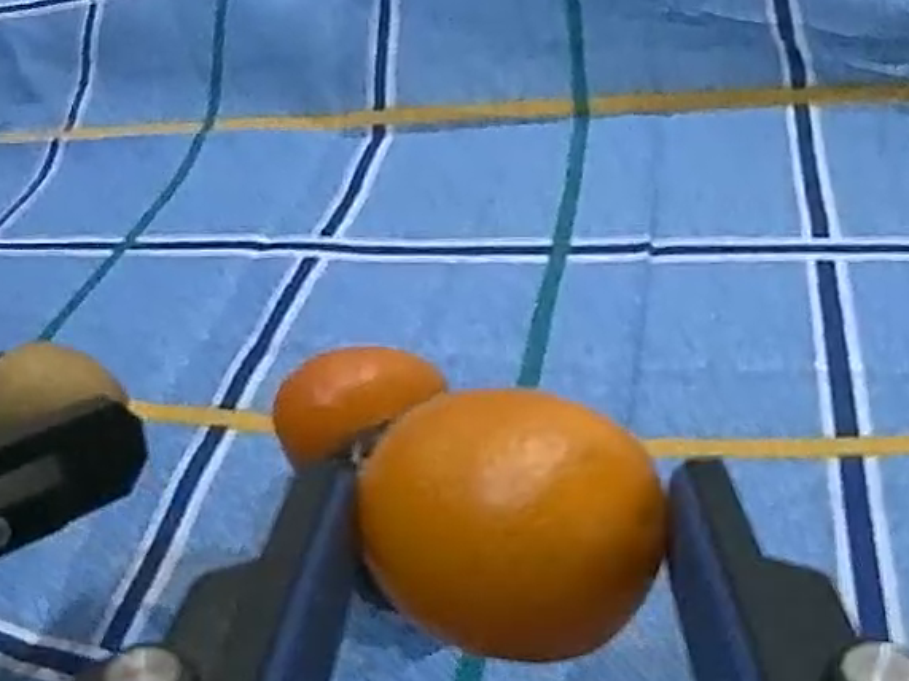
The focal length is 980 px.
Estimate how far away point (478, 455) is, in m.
0.114
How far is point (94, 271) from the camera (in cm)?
31.7
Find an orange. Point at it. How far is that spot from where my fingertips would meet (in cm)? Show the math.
Where the fingertips would meet: pixel (509, 511), depth ≈ 12.9 cm
Orange: pixel (510, 514), depth ≈ 10.9 cm
Forward = object depth - fingertip depth = 10.9 - 12.9 = -2.0 cm
Right of the fingertips ≈ 0.0 cm
Down from the fingertips ≈ -0.5 cm
Straight-line distance = √(forward² + right² + down²) = √((-2.0)² + 0.0² + (-0.5)²) = 2.1 cm
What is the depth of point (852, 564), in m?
0.176
